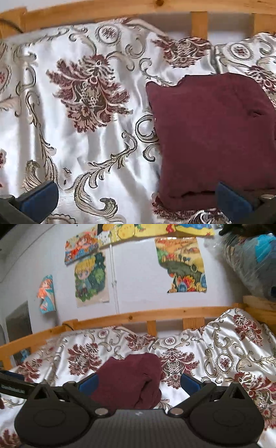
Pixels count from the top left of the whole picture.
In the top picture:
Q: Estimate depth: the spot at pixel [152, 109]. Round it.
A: 16in or so.
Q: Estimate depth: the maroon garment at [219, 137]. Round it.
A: 12in or so.
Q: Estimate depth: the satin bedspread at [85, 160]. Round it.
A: 14in or so.
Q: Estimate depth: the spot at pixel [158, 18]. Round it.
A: 25in or so.
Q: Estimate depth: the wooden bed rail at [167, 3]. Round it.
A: 24in or so.
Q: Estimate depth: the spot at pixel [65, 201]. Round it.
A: 11in or so.
